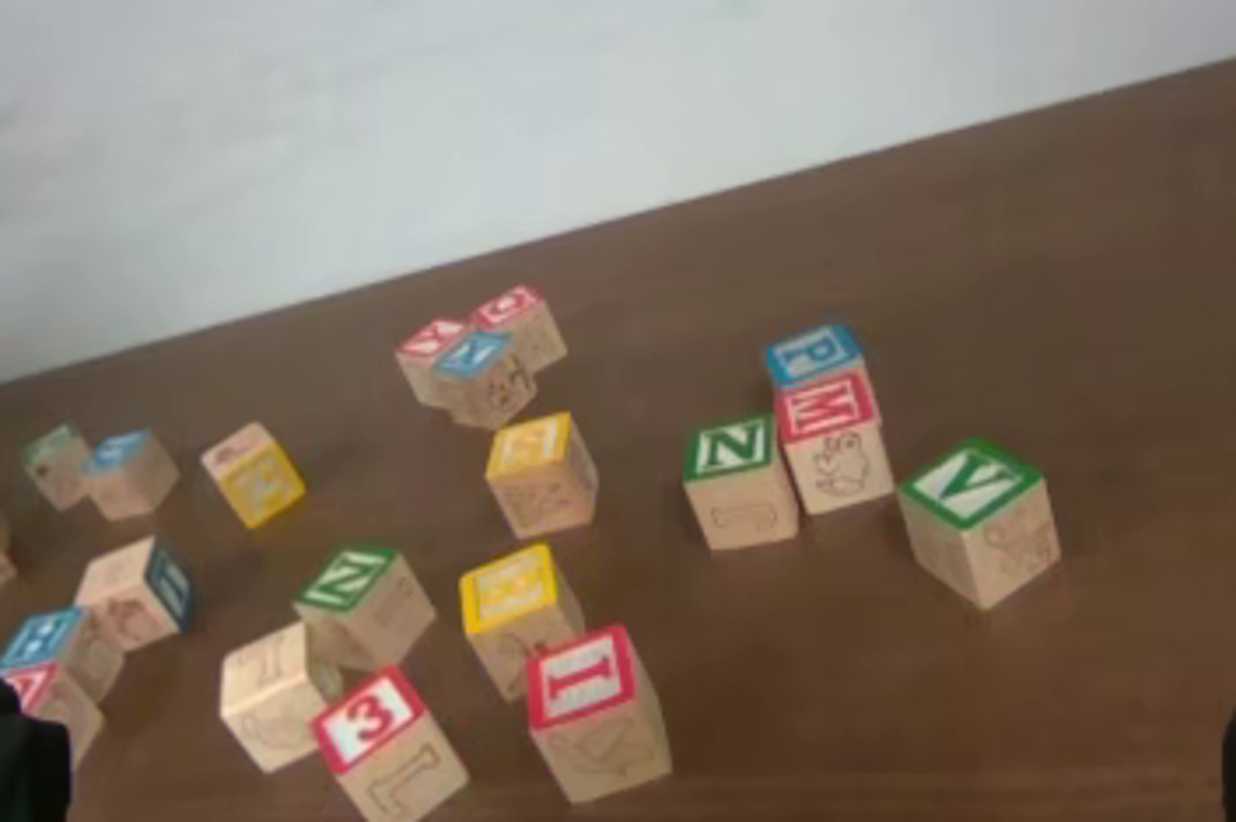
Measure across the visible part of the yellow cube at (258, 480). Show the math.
Actual size ≈ 3.9 cm
Edges: (231, 439), (279, 512)
Apparent size = √((279 - 231)² + (512 - 439)²) = 87 px
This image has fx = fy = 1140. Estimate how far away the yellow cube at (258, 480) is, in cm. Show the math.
Depth = focal length · actual size / apparent size = 1140 · 3.9 / 87 = 51.1 cm
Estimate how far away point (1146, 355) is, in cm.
38.5
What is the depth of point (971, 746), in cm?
28.2
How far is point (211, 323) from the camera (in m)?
0.755
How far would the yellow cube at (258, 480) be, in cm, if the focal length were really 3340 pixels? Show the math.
Depth = focal length · actual size / apparent size = 3340 · 3.9 / 87 = 149.7 cm
